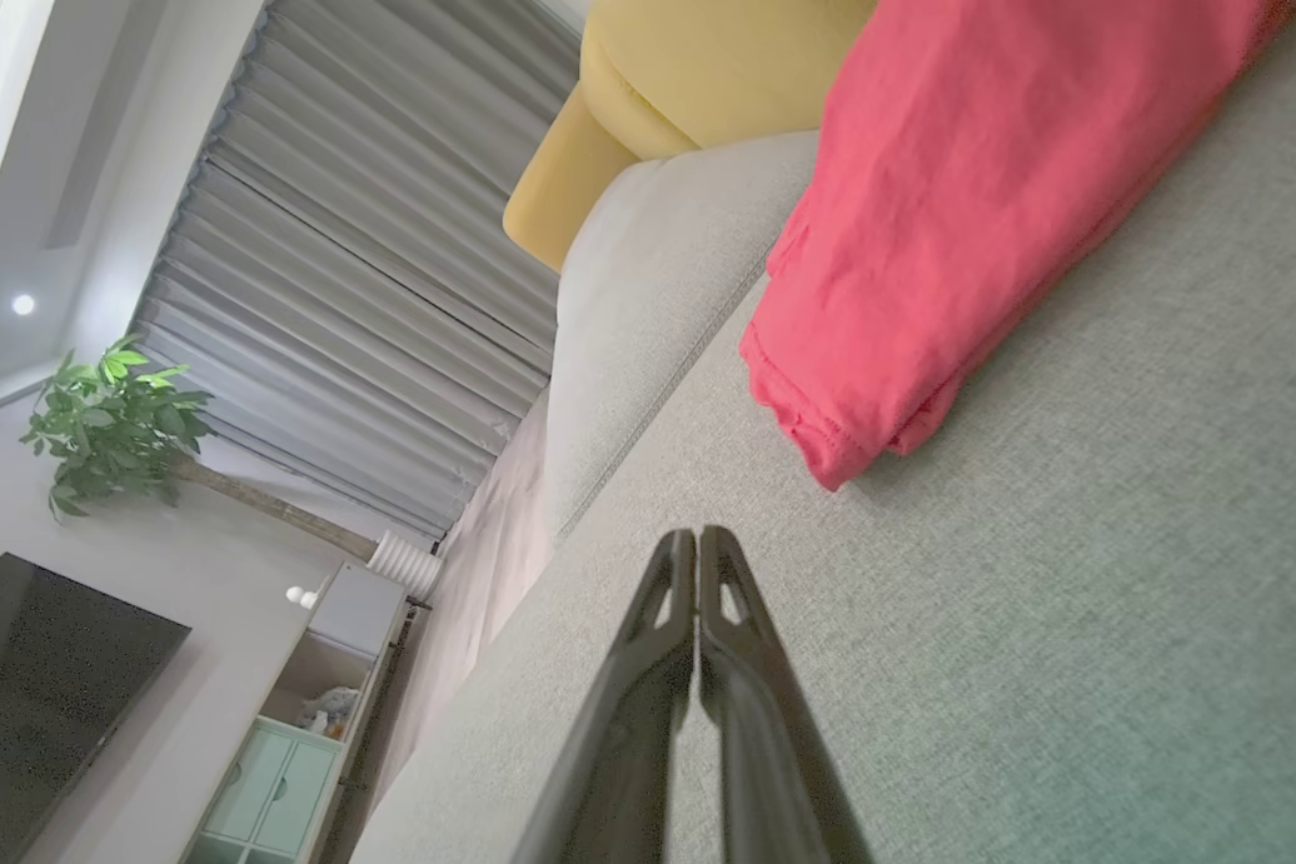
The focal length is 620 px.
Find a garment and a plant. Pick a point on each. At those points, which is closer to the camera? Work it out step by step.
Garment: at (965, 213), depth ≈ 19.2 cm
Plant: at (115, 418), depth ≈ 269.9 cm
Depths: 19.2 < 269.9
Answer: garment
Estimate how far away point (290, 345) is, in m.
3.472
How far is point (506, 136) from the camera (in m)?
3.205
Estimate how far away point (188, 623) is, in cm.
257.3
